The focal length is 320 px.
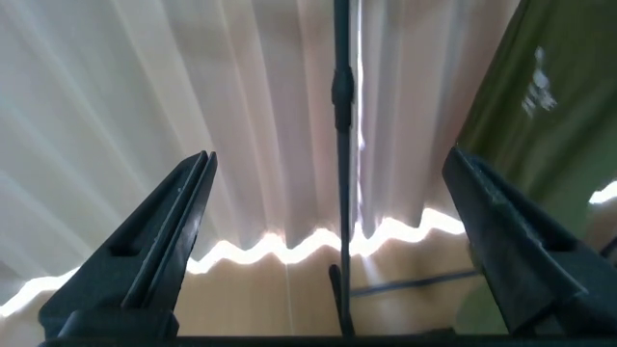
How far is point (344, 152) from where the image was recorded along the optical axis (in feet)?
1.621

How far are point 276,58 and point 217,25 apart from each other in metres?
0.134

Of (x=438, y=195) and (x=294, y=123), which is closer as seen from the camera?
(x=294, y=123)

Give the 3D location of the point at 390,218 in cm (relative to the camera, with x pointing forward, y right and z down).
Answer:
(111.1, 30.6, 16.3)

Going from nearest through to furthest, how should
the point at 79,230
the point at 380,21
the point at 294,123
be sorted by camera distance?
the point at 380,21
the point at 294,123
the point at 79,230

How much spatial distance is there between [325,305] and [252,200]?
40.0cm

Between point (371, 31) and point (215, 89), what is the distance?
0.361m

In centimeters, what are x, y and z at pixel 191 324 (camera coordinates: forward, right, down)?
(100.0, -35.6, 48.5)

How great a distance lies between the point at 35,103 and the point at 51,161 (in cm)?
17.6

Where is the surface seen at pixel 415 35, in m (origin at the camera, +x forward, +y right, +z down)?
(0.677, 0.241, -0.293)

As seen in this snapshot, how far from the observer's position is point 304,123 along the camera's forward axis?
33.09 inches

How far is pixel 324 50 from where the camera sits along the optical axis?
2.301ft

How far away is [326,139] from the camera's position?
87.5cm

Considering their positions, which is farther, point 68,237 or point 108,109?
point 68,237

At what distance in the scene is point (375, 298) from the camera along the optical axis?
3.233 ft

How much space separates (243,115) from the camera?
788 millimetres

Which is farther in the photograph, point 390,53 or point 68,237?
point 68,237

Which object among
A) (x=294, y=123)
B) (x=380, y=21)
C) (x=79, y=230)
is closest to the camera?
(x=380, y=21)

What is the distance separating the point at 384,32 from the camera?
0.654 metres

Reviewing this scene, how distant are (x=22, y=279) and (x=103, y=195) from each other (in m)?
0.627

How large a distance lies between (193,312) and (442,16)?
1.080 meters

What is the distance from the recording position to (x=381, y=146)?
85.8cm

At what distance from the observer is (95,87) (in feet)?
2.248
